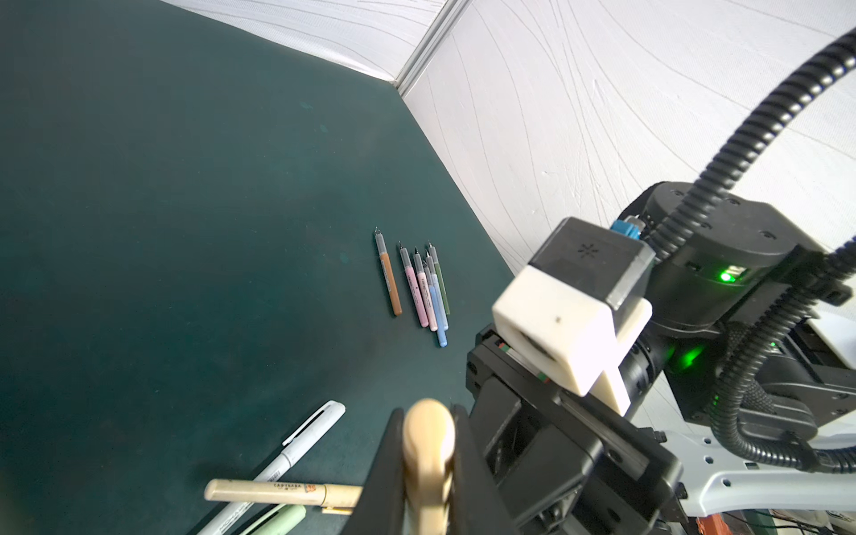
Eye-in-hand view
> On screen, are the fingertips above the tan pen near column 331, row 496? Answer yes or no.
Yes.
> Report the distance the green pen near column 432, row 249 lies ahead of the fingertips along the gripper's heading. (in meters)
0.375 m ahead.
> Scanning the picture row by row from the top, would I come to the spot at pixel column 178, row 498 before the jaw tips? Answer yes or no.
No.
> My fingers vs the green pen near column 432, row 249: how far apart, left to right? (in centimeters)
Best guess: 2.2 cm right.
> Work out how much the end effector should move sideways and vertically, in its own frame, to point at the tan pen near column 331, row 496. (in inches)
Go 2.7 in left and 6.6 in down.
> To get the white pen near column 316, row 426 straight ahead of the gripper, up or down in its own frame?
Move the gripper down.
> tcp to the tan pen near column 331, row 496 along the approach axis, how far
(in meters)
0.067 m in the pointing direction.
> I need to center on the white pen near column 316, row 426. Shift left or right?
left
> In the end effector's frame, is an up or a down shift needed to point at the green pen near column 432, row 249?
You'd move down.
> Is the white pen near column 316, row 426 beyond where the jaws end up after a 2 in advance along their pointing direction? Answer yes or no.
Yes
